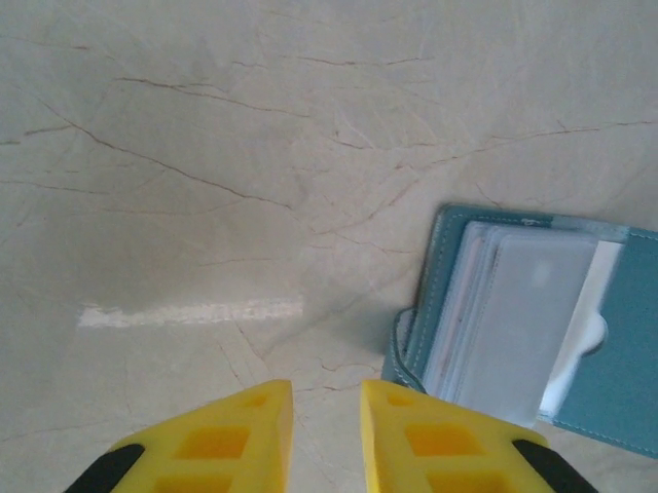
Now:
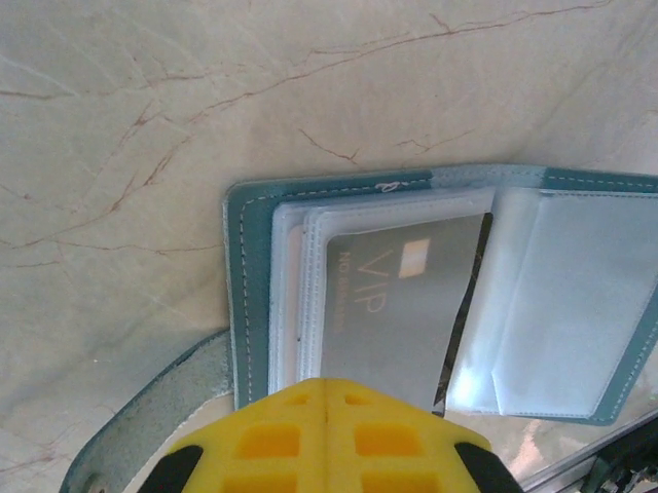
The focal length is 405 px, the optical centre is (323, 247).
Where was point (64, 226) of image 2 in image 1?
[342, 224]
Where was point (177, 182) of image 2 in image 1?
[405, 206]
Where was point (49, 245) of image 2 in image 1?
[331, 236]
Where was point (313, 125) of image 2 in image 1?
[482, 180]
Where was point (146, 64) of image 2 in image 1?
[410, 135]
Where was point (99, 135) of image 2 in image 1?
[377, 172]
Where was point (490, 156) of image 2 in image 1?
[580, 215]
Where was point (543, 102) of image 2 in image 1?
[617, 181]
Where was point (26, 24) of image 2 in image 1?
[366, 110]
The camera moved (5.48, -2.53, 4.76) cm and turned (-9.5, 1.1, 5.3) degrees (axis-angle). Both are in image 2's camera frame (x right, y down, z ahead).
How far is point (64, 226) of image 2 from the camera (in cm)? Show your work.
In image 1: (342, 224)
Lens distortion: small
Without the rotation = (342, 224) rotated by (9.5, -1.1, -5.3) degrees = (329, 154)
Shift in x = 329 - 64 = 265 px
Pixels from centre = 329 - 323 = 6 px
Depth = (focal length · move right - pixels from centre · move ahead) / shift = (405 · 5.48 - 6 · 4.76) / 265 = (2219.4 - 28.56) / 265 = 2190.84 / 265 = 8.3 cm
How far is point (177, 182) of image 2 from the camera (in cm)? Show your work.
In image 1: (405, 206)
Lens distortion: small
Without the rotation = (405, 206) rotated by (9.5, -1.1, -5.3) degrees = (392, 129)
Shift in x = 392 - 177 = 215 px
Pixels from centre = 392 - 323 = 69 px
Depth = (focal length · move right - pixels from centre · move ahead) / shift = (405 · 5.48 - 69 · 4.76) / 215 = (2219.4 - 328.44) / 215 = 1890.96 / 215 = 8.8 cm
